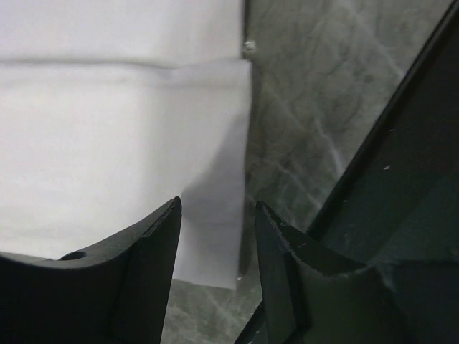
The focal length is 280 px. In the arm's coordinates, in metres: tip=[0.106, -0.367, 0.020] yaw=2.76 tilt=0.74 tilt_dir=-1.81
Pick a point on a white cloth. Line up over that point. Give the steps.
White cloth: at (107, 143)
Going straight down, the gripper lands at: (219, 203)
Gap right in the image ≈ -0.065 m
Gap up in the image ≈ 0.032 m
Image right, in the arm's axes = (cos(yaw), sin(yaw)) = (cos(2.76), sin(2.76)) = (-0.928, 0.372)
Image up, in the arm's axes = (-sin(yaw), cos(yaw)) = (-0.372, -0.928)
Move = gap right × image right + gap up × image up = -0.065 × (-0.928, 0.372) + 0.032 × (-0.372, -0.928) = (0.048, -0.054) m
Goal = tip + move = (0.106, -0.367) + (0.048, -0.054) = (0.154, -0.421) m
Distance to move = √(0.048² + (-0.054)²) = 0.072 m
Lined up already (within 0.02 m)? 0.072 ≥ 0.02, so no
